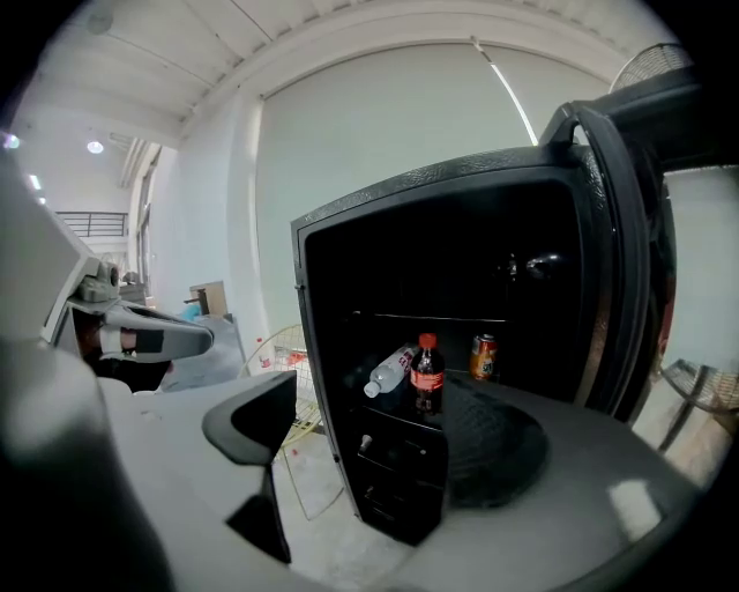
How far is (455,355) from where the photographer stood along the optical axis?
16.83 inches

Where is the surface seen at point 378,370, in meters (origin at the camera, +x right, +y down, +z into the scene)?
(0.026, 0.180, 0.376)

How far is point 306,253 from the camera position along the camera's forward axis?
0.823 feet

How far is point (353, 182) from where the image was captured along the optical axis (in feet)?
2.50

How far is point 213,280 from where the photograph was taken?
0.88 m

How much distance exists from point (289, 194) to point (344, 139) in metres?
0.43

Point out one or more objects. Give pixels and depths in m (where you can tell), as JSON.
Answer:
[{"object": "clear plastic water bottle", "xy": [390, 371]}, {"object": "orange drink can", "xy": [484, 356], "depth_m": 0.334}, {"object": "red-capped dark soda bottle", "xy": [427, 376], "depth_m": 0.265}, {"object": "grey concrete floor", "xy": [319, 491]}]

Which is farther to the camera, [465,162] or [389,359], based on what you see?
[389,359]

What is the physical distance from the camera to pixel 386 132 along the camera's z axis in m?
0.67

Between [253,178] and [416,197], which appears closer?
[416,197]

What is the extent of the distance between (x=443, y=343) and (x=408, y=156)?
0.79 m

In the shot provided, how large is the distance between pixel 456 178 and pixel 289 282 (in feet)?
3.30

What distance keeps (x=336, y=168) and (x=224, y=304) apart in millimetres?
1003

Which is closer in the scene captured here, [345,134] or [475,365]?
[475,365]

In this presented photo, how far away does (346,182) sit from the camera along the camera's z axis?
77.2 cm

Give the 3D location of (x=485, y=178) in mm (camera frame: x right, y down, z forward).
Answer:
(96, -91, 110)

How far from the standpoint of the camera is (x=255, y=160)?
93.7 centimetres

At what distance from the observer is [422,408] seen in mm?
281
